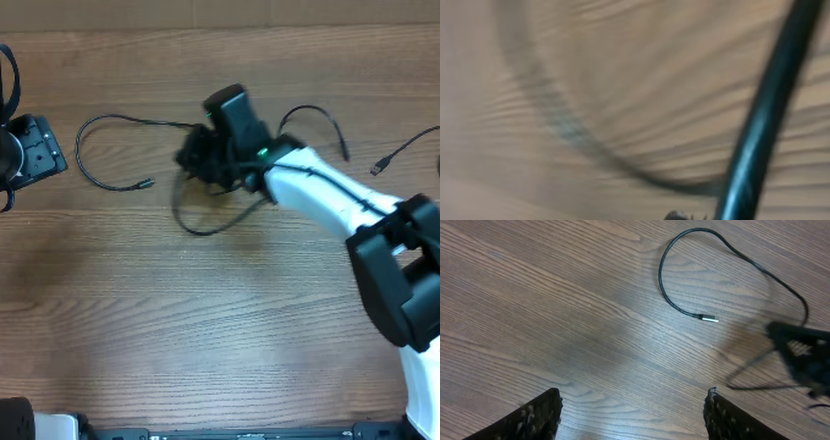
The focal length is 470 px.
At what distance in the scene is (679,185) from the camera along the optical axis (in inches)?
8.75

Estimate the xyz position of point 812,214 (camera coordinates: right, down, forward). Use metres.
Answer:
(0.063, 0.037, 0.161)

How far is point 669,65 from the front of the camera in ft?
0.68

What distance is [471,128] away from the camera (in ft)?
1.59

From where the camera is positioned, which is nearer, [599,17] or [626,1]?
[626,1]

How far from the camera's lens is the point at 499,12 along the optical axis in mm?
362

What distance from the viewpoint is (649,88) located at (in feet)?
0.74

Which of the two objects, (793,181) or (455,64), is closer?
(793,181)

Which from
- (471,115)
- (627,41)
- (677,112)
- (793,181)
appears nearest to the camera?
(793,181)

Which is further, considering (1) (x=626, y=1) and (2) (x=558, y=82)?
(2) (x=558, y=82)

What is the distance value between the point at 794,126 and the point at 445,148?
0.51 metres

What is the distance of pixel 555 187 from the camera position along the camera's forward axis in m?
0.34

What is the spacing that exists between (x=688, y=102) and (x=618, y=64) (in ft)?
0.18

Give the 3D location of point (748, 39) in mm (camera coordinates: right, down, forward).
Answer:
(42, -26, 166)

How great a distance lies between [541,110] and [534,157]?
0.05 meters

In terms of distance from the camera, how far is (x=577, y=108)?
0.956 feet

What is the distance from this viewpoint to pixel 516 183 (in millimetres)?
407

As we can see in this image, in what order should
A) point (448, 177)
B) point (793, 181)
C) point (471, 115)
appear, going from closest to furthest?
point (793, 181), point (471, 115), point (448, 177)

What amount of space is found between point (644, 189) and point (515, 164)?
18.2cm

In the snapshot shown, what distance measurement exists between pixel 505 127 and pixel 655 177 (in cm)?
20.0

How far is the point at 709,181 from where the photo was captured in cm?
20.3

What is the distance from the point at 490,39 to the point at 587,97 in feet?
0.48

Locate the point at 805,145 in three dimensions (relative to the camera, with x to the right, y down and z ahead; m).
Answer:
(0.059, 0.013, 0.157)
